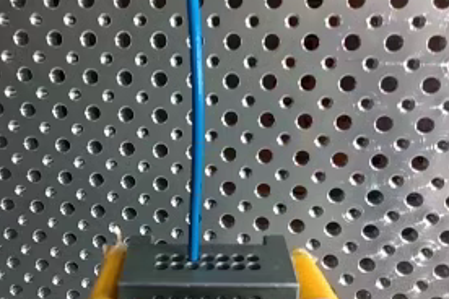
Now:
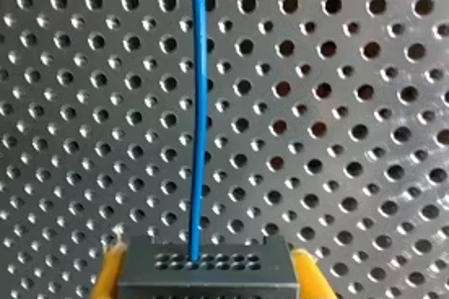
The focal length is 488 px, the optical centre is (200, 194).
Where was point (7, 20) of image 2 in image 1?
[9, 94]
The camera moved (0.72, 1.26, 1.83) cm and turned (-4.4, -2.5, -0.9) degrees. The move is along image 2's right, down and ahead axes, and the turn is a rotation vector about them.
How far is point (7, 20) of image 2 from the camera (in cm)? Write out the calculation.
Same point in image 1: (9, 94)
Lens distortion: small
Corrected for the turn = (9, 94) rotated by (4.4, 2.5, 0.9) degrees = (32, 53)
Disparity in y = 53 − 20 = 33 px
Pixels from centre = 53 − 194 = -141 px
Depth = (focal length × move down − pixels from centre × move ahead) / disparity = (488 × 1.26 − (-141) × 1.83) / 33 = (614.88 − (-258.03)) / 33 = 872.91 / 33 = 26.5 cm
